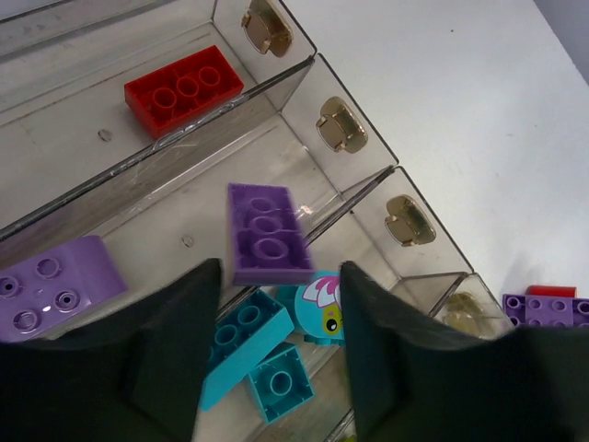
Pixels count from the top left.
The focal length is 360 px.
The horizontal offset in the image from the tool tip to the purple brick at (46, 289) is 9.9cm to the left.
